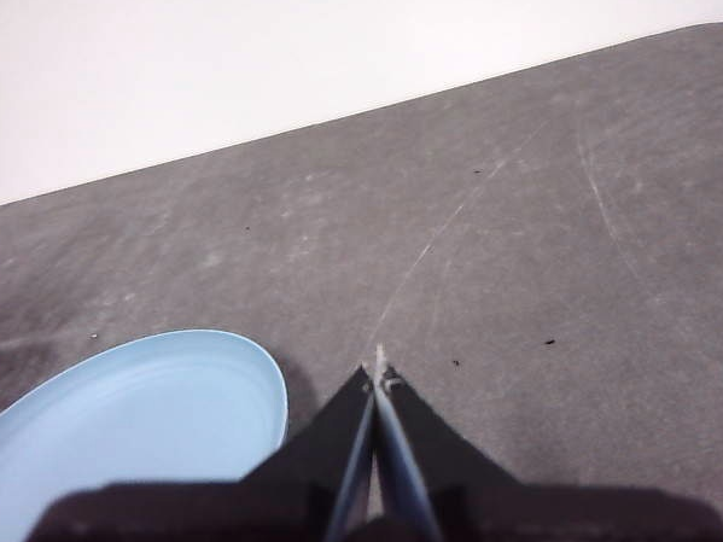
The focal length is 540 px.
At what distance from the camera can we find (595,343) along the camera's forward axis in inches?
11.34

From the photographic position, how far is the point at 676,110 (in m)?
0.50

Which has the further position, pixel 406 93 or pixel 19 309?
pixel 406 93

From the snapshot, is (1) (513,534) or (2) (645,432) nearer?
(1) (513,534)

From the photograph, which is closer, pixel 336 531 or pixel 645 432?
pixel 336 531

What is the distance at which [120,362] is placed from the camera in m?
0.36

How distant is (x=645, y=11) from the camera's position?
0.69 m

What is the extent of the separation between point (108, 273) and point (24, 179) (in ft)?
1.33

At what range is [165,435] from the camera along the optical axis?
0.31 meters

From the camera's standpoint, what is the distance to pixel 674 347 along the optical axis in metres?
0.27

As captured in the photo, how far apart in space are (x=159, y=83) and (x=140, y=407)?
1.771 ft

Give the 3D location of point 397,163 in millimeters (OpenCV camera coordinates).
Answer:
(38, -112, 566)

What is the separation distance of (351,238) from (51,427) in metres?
0.25

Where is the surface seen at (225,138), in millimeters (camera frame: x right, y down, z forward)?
(-192, -188, 776)

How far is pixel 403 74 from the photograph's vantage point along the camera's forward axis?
73.0 cm

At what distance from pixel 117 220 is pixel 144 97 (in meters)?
0.21

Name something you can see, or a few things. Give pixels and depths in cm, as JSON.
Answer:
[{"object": "table", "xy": [524, 262], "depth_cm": 36.5}, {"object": "plate", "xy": [127, 432], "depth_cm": 32.2}]

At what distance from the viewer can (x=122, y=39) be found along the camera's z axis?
0.71 m
